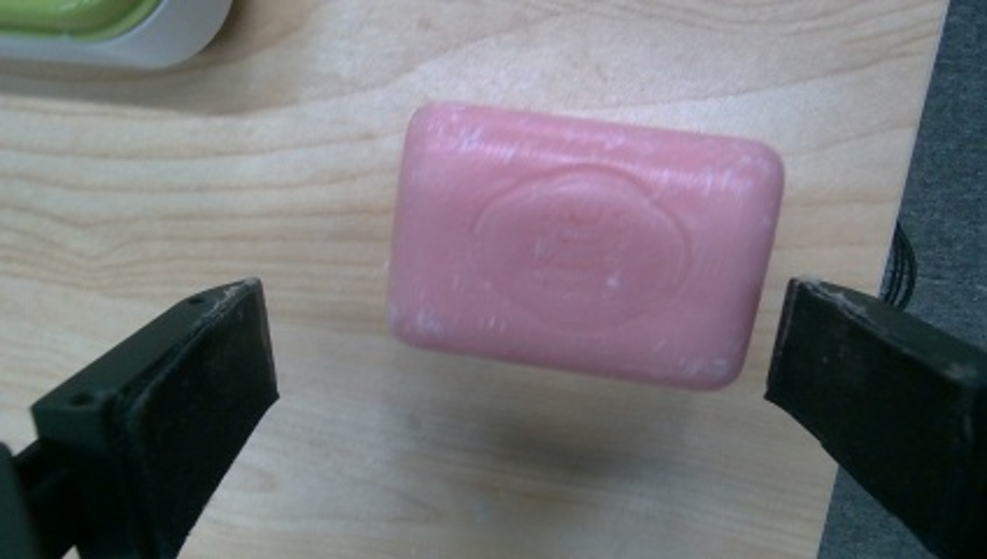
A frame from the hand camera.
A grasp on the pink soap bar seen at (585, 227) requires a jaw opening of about 5 centimetres.
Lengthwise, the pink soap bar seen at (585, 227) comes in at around 7 centimetres.
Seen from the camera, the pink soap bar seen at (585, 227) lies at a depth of 10 centimetres.
